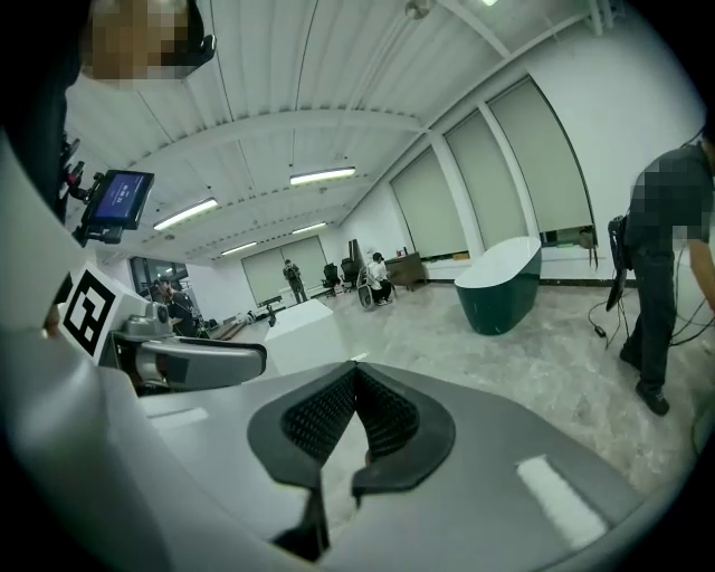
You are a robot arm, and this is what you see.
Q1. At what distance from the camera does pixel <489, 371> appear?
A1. 0.90 meters.

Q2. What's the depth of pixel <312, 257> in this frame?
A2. 5.47 meters.

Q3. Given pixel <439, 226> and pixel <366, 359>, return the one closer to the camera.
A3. Pixel <366, 359>.

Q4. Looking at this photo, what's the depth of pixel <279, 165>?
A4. 2.25 meters.

